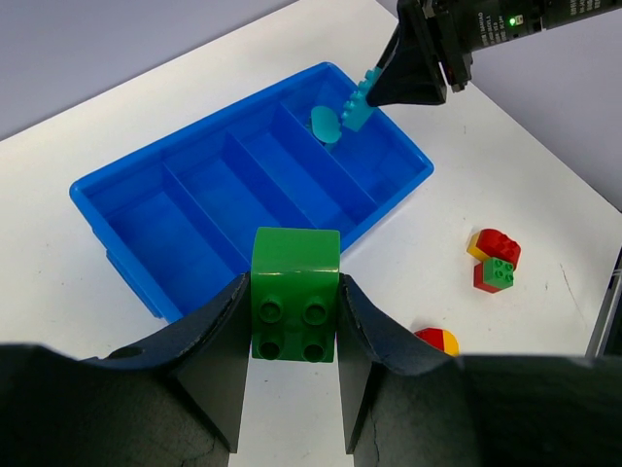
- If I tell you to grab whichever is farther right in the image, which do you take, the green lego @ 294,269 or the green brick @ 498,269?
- The green brick
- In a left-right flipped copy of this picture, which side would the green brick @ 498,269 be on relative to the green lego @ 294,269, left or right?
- Left
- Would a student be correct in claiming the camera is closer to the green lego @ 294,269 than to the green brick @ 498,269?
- Yes
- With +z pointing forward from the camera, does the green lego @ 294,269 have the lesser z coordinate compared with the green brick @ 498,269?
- Yes
